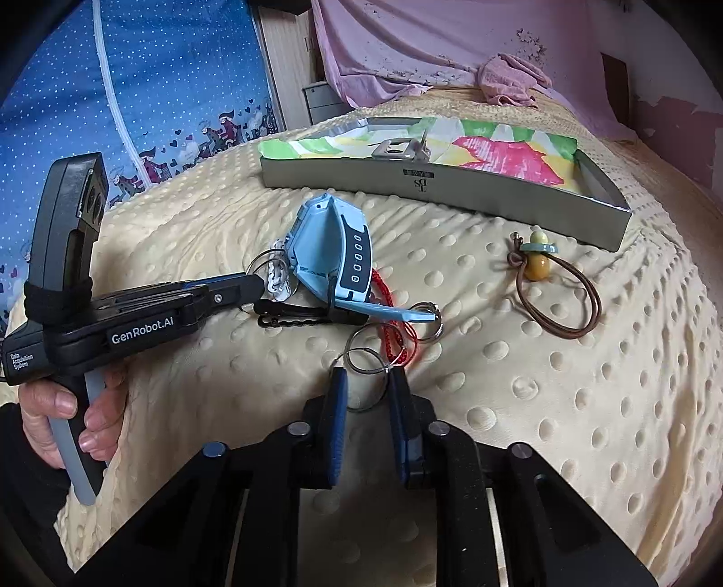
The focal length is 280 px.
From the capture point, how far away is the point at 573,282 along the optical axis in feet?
0.416

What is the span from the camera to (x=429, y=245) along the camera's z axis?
0.168 metres

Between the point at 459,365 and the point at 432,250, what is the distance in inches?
3.19

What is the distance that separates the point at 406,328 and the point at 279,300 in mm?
80

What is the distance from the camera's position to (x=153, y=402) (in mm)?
119

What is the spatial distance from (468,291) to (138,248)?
287 mm

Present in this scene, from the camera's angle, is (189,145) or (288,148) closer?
(288,148)

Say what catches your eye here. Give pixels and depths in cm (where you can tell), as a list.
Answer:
- blue watch (332, 253): 16.0 cm
- clip (398, 149): 22.1 cm
- grey box (452, 190): 18.1 cm
- red cord (396, 334)
- metal ring (366, 361)
- gourd bead (542, 276): 13.6 cm

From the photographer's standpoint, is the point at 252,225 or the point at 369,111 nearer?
the point at 252,225

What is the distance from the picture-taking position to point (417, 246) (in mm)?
169

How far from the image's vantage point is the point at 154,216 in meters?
0.231

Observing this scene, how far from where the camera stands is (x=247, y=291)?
0.515ft

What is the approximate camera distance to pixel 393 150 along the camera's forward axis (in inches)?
8.69

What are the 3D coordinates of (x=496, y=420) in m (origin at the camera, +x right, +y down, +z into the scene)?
(0.050, 0.044, 0.089)

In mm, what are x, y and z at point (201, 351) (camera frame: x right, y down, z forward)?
(-93, 27, 138)

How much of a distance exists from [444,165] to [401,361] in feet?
0.451

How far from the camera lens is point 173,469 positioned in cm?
9.2
